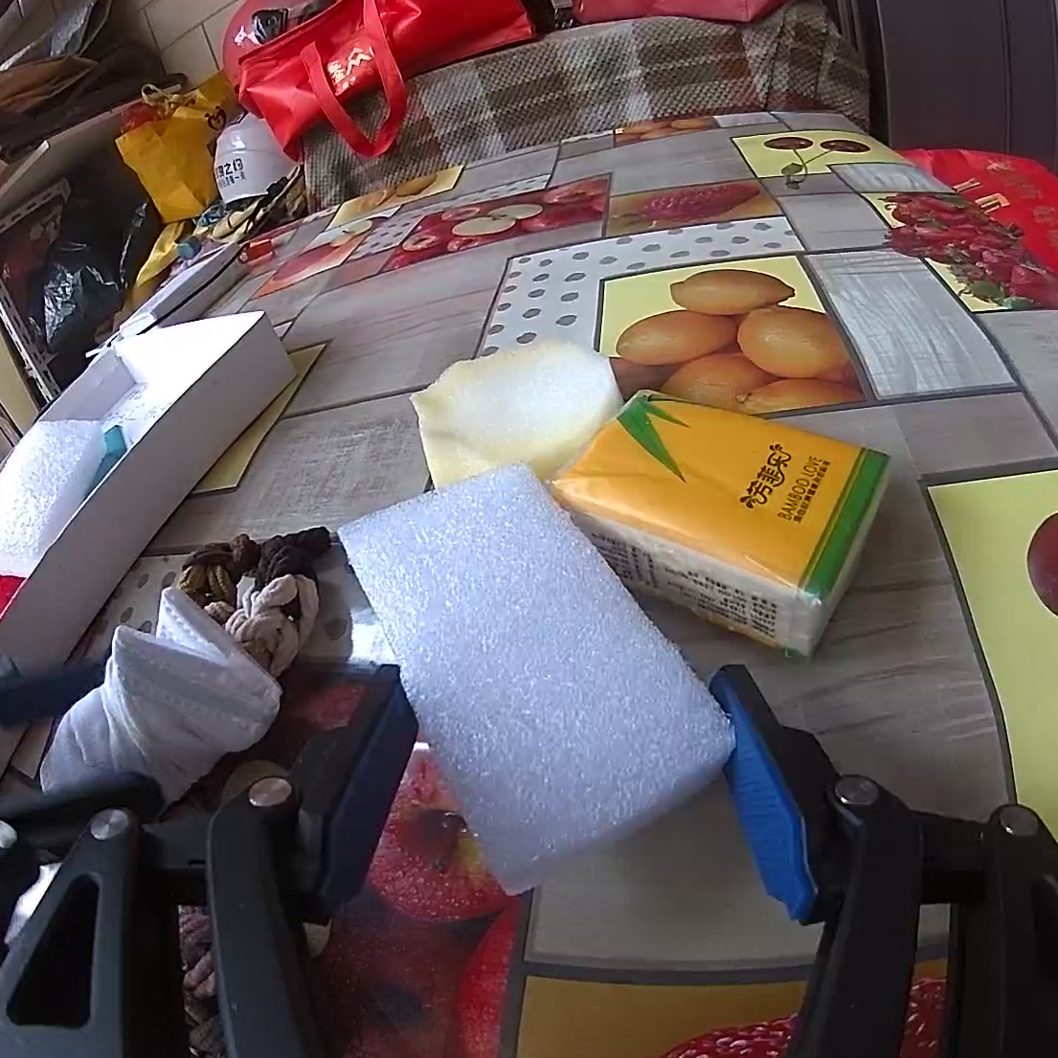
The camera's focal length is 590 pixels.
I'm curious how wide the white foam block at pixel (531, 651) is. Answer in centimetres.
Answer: About 4.7 centimetres.
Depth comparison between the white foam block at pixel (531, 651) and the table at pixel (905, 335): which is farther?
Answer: The table is deeper.
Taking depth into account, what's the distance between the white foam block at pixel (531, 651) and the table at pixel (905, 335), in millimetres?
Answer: 180 millimetres
